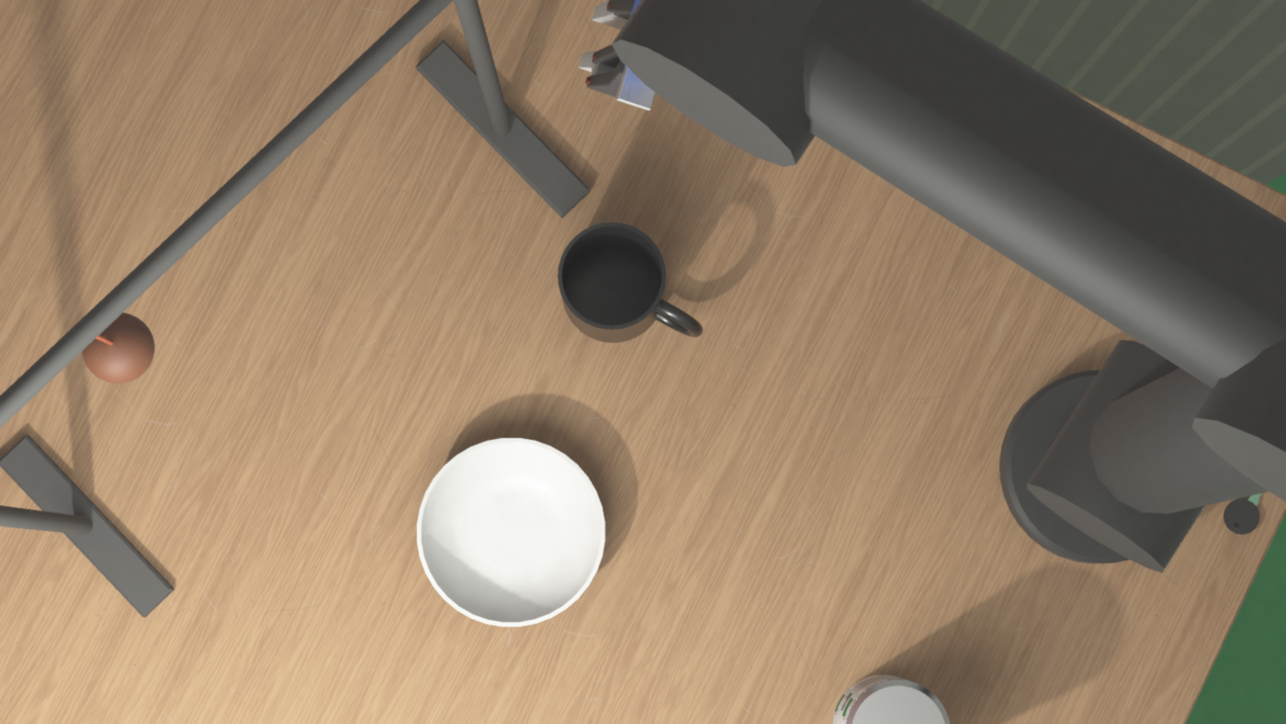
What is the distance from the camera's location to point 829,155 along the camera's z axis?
5.937 ft

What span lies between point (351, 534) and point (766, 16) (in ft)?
2.514

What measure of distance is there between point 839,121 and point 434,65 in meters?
0.717

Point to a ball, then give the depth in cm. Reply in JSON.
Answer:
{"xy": [123, 351], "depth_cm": 140.6}

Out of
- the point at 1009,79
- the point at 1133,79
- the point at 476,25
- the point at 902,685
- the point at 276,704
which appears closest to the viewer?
the point at 1009,79

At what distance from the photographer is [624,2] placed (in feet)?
4.519

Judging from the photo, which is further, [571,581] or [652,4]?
[571,581]

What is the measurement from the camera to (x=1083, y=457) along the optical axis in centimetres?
158.1

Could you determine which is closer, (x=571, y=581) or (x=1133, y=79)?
(x=571, y=581)

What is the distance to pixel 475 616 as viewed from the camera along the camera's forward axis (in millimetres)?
1741

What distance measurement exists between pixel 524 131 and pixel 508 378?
0.187m

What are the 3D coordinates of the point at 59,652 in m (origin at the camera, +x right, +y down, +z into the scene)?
(-0.433, 0.216, 1.772)

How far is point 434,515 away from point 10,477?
12.50 inches

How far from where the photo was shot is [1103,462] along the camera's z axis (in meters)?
1.538

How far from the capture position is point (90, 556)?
5.798ft

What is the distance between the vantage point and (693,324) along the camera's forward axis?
1724 mm

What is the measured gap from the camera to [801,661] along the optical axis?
177.3cm

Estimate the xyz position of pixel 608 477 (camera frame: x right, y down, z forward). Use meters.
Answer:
(-0.026, 0.086, 1.786)

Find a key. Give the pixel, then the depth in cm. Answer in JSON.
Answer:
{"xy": [1242, 514], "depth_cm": 178.1}
